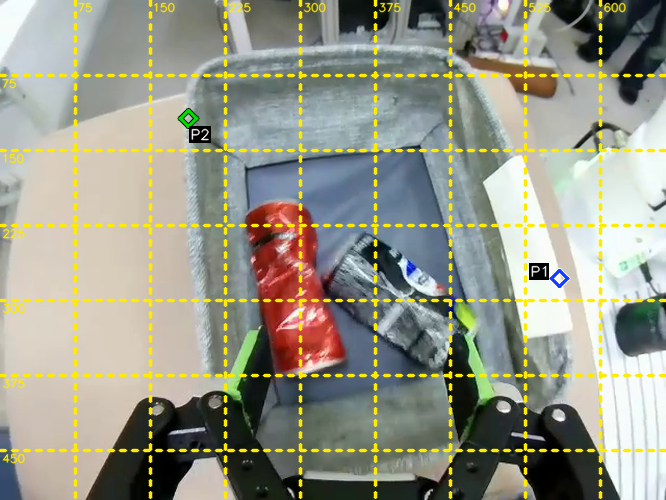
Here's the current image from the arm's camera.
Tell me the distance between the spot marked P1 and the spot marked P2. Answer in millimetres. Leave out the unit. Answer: 265
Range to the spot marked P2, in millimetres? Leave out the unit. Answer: 222
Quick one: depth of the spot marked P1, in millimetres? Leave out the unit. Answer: 219
